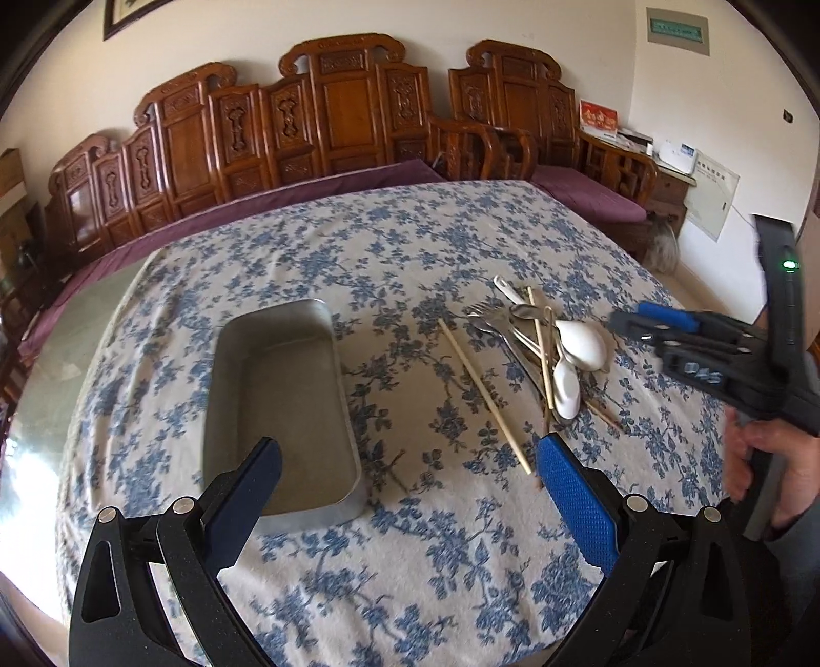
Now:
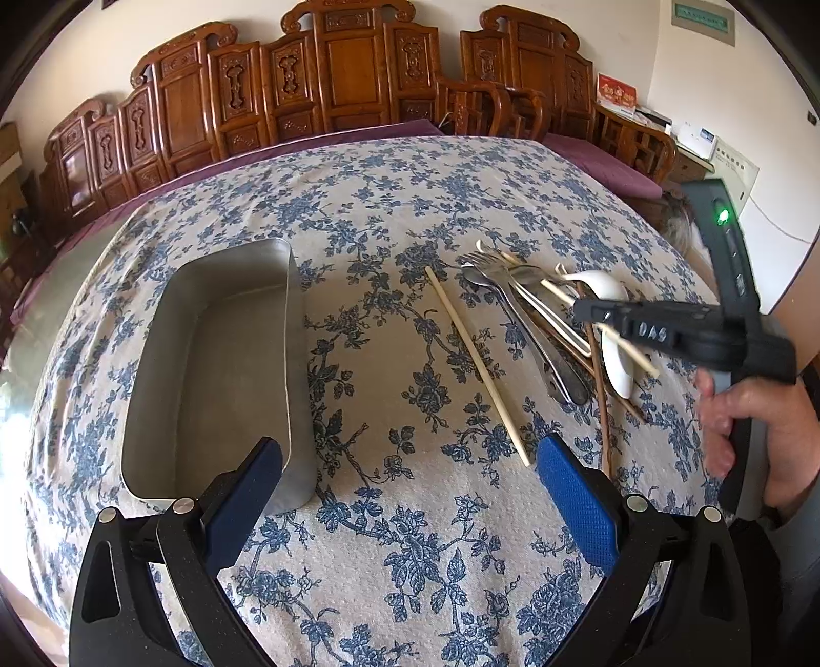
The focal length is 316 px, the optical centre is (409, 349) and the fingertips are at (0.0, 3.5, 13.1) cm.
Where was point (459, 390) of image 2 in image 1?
[473, 419]
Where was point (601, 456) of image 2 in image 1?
[588, 463]
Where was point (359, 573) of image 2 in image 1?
[407, 564]
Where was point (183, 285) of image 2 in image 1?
[230, 337]
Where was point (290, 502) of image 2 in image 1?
[348, 514]
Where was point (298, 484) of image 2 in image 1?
[354, 499]
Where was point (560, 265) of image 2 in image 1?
[549, 308]
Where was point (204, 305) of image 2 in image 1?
[246, 354]
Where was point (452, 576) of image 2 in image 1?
[479, 559]
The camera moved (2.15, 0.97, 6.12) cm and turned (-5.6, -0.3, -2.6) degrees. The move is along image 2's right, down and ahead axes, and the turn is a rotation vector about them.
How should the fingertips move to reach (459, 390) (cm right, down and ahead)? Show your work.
Match in image 1: (473, 419)
Lens distortion: too large to triangulate
Estimated depth ≈ 21.6 cm
Right of the camera = (x − centre x) × depth / focal length = (459 − 409) × 21.6 / 316 = 3.4 cm
Down from the camera = (y − centre y) × depth / focal length = (390 − 349) × 21.6 / 316 = 2.8 cm
From the fingertips = (right, down, depth) − fingertips = (3.4, 2.8, 21.6) − (0.0, 3.5, 13.1) = (3.4, -0.7, 8.5) cm
Between the fingers? no
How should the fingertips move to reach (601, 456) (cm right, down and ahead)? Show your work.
Match in image 1: (588, 463)
Lens distortion: noticeable, but triangulation still works here
Corrected for the turn = (588, 463) rotated by (5.6, 0.3, 2.6) degrees = (580, 437)
Shift in x = 580 − 601 = -21 px
Pixels from centre = 580 − 409 = 171 px
Depth = (focal length × move right − pixels from centre × move ahead) / shift = (316 × 2.15 − 171 × 6.12) / (-21) = (679.4 − 1046.52) / (-21) = -367.12 / (-21) = 17.5 cm
Right of the camera ≈ 13.0 cm
Down from the camera ≈ 7.2 cm
From the fingertips = (right, down, depth) − fingertips = (13.0, 7.2, 17.5) − (0.0, 3.5, 13.1) = (13.0, 3.7, 4.4) cm
Between the fingers? no
